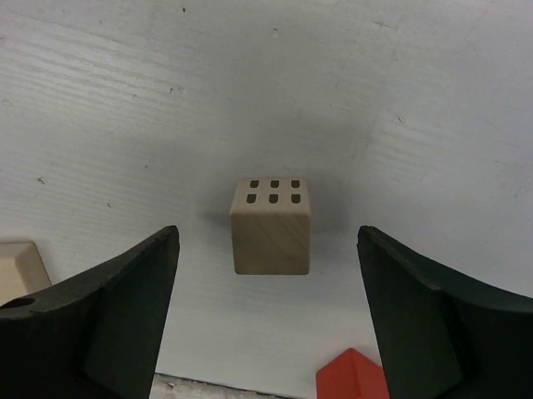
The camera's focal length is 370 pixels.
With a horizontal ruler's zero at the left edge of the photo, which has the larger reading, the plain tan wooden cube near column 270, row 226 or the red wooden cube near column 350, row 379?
The red wooden cube.

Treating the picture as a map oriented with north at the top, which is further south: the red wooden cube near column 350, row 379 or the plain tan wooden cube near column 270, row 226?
The red wooden cube.

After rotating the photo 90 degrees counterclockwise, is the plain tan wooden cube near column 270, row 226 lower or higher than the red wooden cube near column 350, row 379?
Lower.

